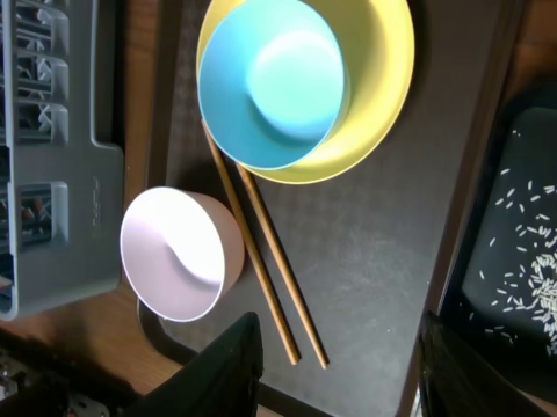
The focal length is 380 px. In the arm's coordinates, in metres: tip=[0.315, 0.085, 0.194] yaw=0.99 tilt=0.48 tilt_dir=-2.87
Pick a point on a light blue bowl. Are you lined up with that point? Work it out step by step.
Light blue bowl: pixel (270, 87)
Where the gripper would land: (435, 223)
Gap right in the picture ≈ -0.136 m
Gap up in the picture ≈ 0.107 m
Picture right, in the arm's axes = (cos(yaw), sin(yaw)) = (cos(0.99), sin(0.99)) = (0.549, 0.836)
Picture up, in the arm's axes = (-sin(yaw), cos(yaw)) = (-0.836, 0.549)
Move = gap right · picture right + gap up · picture up = -0.136 · (0.549, 0.836) + 0.107 · (-0.836, 0.549) = (-0.164, -0.055) m
New position = tip + move = (0.315, 0.085) + (-0.164, -0.055) = (0.151, 0.030) m
Length of the move = √((-0.164)² + (-0.055)²) = 0.173 m
Lined up (within 0.02 m)? 0.173 ≥ 0.02, so no
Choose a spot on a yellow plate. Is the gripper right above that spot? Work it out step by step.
Yellow plate: pixel (370, 22)
Where the gripper would land: (435, 223)
Gap right in the picture ≈ -0.050 m
Gap up in the picture ≈ 0.147 m
Picture right, in the arm's axes = (cos(yaw), sin(yaw)) = (cos(0.99), sin(0.99)) = (0.549, 0.836)
Picture up, in the arm's axes = (-sin(yaw), cos(yaw)) = (-0.836, 0.549)
Move = gap right · picture right + gap up · picture up = -0.050 · (0.549, 0.836) + 0.147 · (-0.836, 0.549) = (-0.150, 0.039) m
New position = tip + move = (0.315, 0.085) + (-0.150, 0.039) = (0.165, 0.124) m
Length of the move = √((-0.150)² + 0.039²) = 0.155 m
Lined up (within 0.02 m)? 0.155 ≥ 0.02, so no
